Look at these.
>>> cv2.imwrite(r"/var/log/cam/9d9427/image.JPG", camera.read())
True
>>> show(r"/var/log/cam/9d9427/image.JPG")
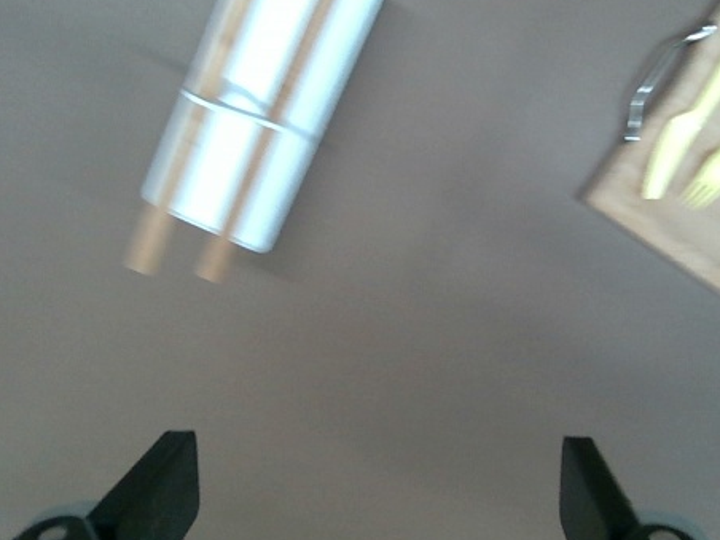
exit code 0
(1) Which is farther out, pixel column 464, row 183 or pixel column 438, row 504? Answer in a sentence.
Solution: Given pixel column 464, row 183 and pixel column 438, row 504, the farther one from the lens is pixel column 438, row 504.
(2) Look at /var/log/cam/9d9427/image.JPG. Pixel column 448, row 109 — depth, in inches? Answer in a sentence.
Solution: Measured from the camera, pixel column 448, row 109 is 19.9 in away.
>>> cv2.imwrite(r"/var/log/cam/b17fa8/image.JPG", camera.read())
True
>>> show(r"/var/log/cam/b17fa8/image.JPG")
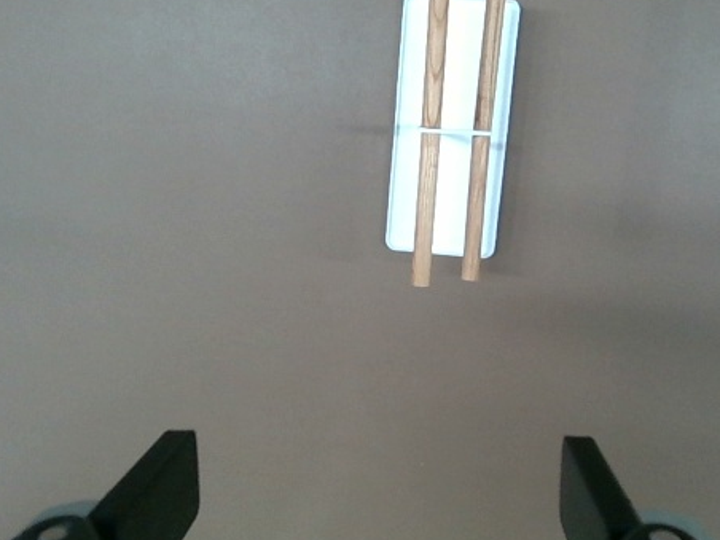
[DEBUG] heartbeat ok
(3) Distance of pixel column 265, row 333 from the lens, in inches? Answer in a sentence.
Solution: Measured from the camera, pixel column 265, row 333 is 25.6 in away.
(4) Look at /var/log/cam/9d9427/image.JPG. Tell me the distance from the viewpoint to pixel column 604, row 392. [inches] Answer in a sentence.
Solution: The distance between the lens and pixel column 604, row 392 is 23.2 in.
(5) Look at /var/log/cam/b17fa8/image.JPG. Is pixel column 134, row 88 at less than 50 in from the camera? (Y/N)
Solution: Y
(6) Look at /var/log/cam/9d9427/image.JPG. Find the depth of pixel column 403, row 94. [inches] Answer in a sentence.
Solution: The camera sees pixel column 403, row 94 at a depth of 19.7 in.
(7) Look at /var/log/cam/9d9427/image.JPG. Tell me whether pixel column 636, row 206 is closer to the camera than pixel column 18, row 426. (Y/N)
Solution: Y
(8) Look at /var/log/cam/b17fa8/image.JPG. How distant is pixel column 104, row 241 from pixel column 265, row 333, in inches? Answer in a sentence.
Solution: The straight-line distance between pixel column 265, row 333 and pixel column 104, row 241 is 7.4 in.
